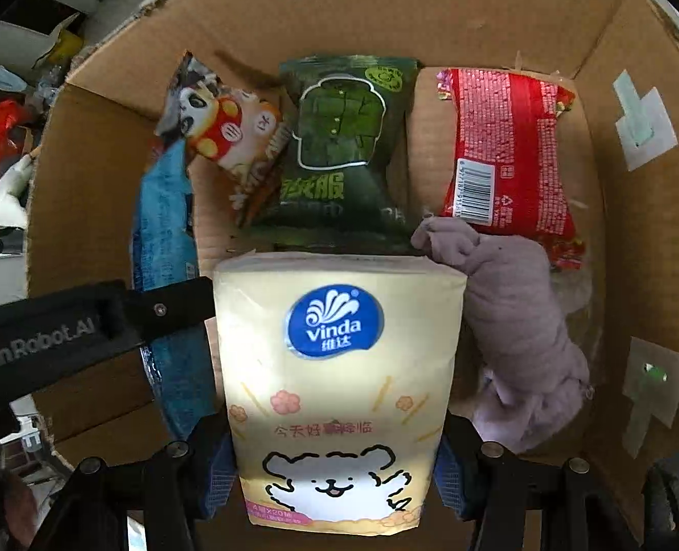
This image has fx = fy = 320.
[request] Compute the depth of the point at 388,314 in camera coordinates. Give it in mm. Roughly is fine. Just the number.
[reply] 76
[request] the camera and the point at 428,475 more than 200mm apart?
[reply] No
[request] Is the camera closer to the point at 499,166 than to the point at 68,265?
[reply] Yes
[request] Could you check if the point at 286,359 is closer to the camera than 40mm?
[reply] No
[request] What's the camera's distance to the point at 158,100 in mm? Roughly is fine. Just the number.
[reply] 183
